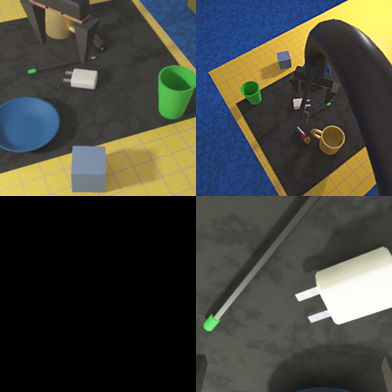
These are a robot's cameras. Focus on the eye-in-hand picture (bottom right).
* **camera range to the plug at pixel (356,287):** 17 centimetres.
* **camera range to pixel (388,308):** 21 centimetres.
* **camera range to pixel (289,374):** 25 centimetres.
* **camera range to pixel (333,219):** 16 centimetres.
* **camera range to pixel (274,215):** 16 centimetres.
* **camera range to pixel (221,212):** 16 centimetres.
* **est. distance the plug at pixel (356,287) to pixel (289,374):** 13 centimetres.
